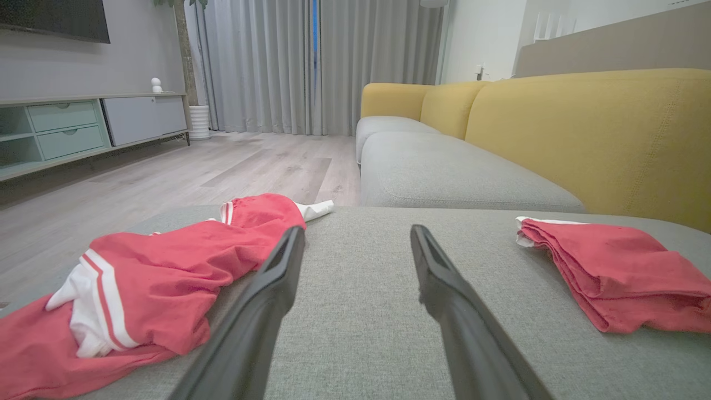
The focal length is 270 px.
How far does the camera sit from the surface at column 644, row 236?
Roughly 0.9 feet from the viewpoint.
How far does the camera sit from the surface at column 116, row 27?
Roughly 7.0 feet from the viewpoint.
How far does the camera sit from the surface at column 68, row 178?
Roughly 5.5 feet from the viewpoint.
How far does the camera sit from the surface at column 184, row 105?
Roughly 8.4 feet from the viewpoint.
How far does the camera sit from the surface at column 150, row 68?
Roughly 8.4 feet from the viewpoint.
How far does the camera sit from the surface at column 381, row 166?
Roughly 3.0 feet from the viewpoint.
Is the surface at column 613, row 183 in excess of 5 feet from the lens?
No.
